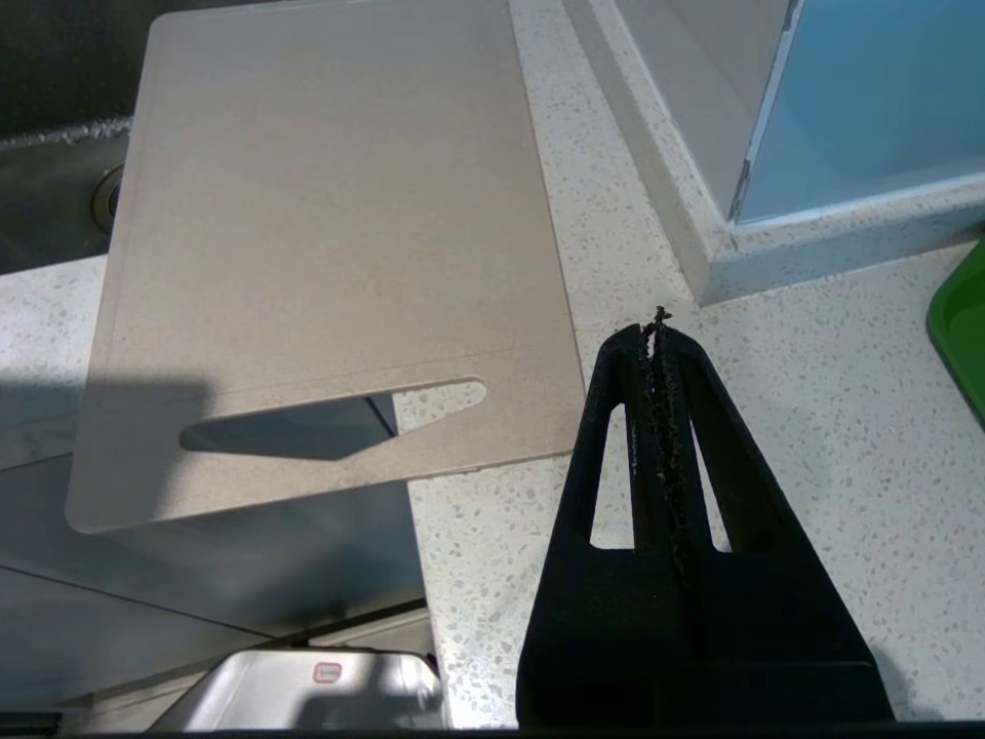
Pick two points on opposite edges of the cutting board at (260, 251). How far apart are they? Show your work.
True size: about 24.7 cm
Opposite edges: (105, 277), (546, 204)
Size in pixels = sqrt((546 - 105)^2 + (277 - 204)^2) = 447 px
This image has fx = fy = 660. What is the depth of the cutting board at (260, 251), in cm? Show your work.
Distance from the camera = focal length * true size / size in pixels = 660 * 24.7 / 447 = 36.5 cm
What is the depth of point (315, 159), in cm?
39.9
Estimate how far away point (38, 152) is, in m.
0.70
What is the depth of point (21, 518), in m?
0.43
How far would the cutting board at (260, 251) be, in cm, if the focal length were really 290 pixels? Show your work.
Distance from the camera = focal length * true size / size in pixels = 290 * 24.7 / 447 = 16.0 cm
